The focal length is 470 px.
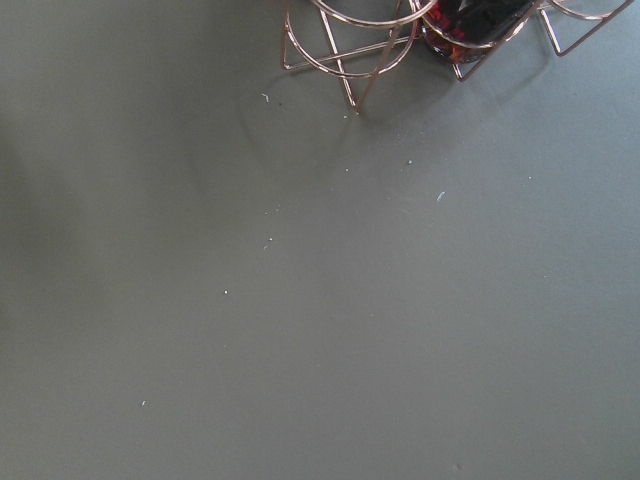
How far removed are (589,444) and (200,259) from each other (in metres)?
0.324

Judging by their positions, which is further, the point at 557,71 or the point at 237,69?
the point at 557,71

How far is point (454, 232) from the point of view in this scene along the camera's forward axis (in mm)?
357

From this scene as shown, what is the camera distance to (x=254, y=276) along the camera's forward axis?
336 millimetres

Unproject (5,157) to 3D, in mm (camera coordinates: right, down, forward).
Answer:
(-221, -60, 324)

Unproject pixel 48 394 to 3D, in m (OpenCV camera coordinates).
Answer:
(-0.183, 0.102, 0.312)

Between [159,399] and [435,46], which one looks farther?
[435,46]

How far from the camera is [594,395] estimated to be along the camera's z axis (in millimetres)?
357

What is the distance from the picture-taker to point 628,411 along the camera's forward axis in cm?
35.9

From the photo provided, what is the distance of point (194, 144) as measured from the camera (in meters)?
0.341

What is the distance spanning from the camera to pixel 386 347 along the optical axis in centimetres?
34.1

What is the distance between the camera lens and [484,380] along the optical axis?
34.8cm

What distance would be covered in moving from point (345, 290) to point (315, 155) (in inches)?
4.08

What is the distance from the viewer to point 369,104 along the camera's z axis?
1.180 ft

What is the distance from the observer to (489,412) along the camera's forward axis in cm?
34.6

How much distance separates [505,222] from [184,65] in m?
0.272

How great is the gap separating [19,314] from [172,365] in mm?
109

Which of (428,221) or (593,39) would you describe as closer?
(428,221)

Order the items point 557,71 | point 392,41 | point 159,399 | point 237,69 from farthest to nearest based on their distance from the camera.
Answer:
1. point 557,71
2. point 237,69
3. point 159,399
4. point 392,41

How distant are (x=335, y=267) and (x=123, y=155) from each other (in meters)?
0.173

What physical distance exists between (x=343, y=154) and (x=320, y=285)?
10.1cm

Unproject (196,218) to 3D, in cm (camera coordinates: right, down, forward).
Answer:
(-8.9, -1.8, 33.5)

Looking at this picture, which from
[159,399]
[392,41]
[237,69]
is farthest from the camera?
[237,69]
